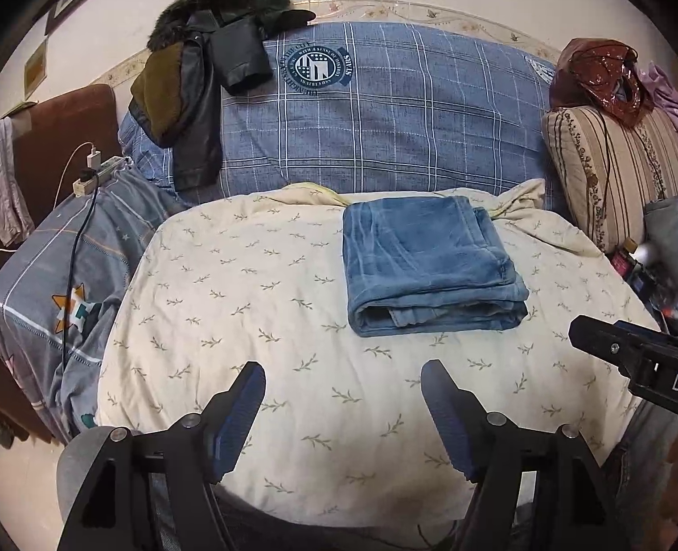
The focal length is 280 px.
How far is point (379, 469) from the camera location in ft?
0.61

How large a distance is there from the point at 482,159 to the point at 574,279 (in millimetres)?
315

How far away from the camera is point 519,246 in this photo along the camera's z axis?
39.1 cm

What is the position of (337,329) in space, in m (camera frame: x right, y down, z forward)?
(-0.002, 0.057, 0.291)

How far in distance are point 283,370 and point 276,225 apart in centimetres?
27.9

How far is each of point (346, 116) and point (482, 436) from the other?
1.854 feet

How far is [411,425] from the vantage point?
0.21m

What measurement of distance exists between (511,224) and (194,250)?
573 millimetres

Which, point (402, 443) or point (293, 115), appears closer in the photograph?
point (402, 443)

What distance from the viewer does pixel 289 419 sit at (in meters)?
0.22

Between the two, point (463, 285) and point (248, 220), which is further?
point (248, 220)

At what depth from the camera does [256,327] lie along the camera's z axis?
0.969 feet

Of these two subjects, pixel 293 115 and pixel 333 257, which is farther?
pixel 293 115

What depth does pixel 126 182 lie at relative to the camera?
18.96 inches

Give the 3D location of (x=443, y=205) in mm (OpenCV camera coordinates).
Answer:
(137, -93, 342)

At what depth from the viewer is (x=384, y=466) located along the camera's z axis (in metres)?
0.19

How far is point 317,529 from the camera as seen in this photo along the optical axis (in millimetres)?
155

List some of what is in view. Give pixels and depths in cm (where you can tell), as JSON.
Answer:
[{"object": "striped pillow", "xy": [614, 166]}, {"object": "cream leaf-print cloth", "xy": [267, 300], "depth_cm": 32.7}, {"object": "dark jacket", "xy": [191, 99], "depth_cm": 44.8}, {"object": "blue jeans", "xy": [428, 265], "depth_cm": 28.6}, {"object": "blue plaid cushion", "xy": [383, 113], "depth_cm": 48.6}]
